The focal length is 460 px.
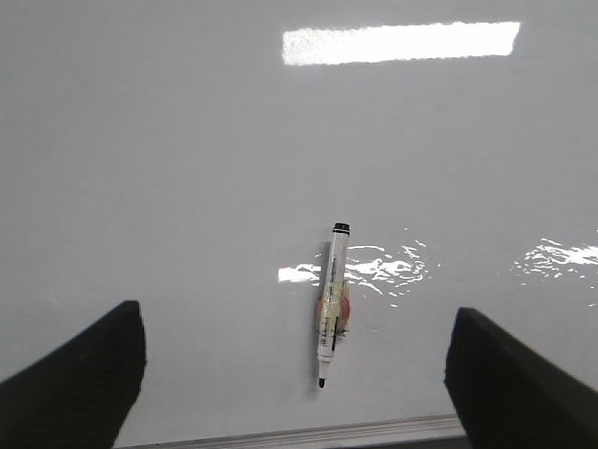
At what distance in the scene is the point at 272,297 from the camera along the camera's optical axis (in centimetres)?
41.7

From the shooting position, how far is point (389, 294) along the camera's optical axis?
422 millimetres

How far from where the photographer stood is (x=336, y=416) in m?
0.400

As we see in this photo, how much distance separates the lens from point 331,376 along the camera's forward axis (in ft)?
1.328

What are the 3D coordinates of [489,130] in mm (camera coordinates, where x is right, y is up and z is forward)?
(188, 75, 460)

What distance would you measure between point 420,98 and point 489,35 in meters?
0.102

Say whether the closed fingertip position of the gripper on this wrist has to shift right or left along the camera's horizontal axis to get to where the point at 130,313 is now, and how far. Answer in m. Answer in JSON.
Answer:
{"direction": "left", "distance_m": 0.037}

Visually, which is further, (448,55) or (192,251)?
(448,55)

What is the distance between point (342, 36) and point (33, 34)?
0.301m

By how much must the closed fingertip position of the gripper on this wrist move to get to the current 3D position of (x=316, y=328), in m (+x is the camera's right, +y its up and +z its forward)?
(0.015, -0.075, 0.290)

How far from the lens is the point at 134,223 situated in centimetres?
42.3

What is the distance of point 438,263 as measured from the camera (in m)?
0.431

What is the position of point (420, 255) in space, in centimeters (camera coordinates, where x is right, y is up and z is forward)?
(11.3, -4.7, 43.1)

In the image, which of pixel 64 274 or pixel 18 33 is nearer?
pixel 64 274

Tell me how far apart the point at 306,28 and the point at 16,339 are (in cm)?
39.1

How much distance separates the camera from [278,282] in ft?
1.380

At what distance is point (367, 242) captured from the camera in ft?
1.411

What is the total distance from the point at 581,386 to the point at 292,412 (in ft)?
1.164

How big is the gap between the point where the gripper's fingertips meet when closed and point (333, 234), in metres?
0.308

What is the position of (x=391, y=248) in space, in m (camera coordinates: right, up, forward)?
(0.085, -0.040, 0.430)

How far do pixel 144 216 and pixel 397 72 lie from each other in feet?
0.933

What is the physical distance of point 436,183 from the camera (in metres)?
0.447

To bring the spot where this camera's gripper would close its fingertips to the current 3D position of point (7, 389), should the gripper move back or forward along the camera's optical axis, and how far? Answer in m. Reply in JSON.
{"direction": "back", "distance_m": 0.043}

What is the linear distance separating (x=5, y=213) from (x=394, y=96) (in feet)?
1.245

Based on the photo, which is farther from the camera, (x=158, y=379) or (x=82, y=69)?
(x=82, y=69)
